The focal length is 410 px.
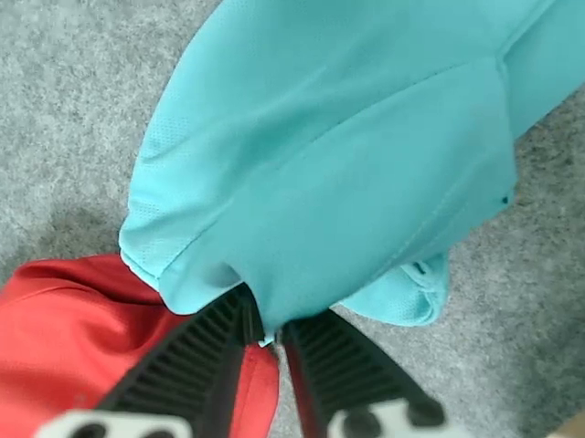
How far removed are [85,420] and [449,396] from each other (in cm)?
17.3

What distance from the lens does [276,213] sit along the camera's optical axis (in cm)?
13.3

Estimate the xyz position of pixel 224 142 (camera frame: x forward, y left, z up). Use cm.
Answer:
(15.4, 2.5, 2.9)

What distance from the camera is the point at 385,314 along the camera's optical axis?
165 millimetres

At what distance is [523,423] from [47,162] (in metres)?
0.266

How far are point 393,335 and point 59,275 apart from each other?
155 millimetres

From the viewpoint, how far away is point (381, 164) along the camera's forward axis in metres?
0.131

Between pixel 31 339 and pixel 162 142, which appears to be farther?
pixel 31 339

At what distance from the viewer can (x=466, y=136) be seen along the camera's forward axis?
0.135m

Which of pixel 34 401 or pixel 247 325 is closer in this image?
pixel 247 325

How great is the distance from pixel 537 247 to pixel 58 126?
23.3cm

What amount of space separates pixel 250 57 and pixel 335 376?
0.118 m

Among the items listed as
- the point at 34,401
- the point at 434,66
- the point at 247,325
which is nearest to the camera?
the point at 247,325

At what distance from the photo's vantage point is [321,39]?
152 mm

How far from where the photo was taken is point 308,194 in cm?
13.2

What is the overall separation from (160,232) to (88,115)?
90mm

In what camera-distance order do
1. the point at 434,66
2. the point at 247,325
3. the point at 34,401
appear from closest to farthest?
the point at 247,325 < the point at 434,66 < the point at 34,401

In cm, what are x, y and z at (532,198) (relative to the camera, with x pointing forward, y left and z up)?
(17.2, -10.0, 0.9)

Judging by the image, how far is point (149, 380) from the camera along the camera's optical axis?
0.285 ft

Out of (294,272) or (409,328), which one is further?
(409,328)

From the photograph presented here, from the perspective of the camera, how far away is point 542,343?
0.184 meters

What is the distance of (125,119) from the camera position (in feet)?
0.663

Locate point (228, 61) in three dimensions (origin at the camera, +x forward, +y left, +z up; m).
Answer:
(0.156, 0.024, 0.060)
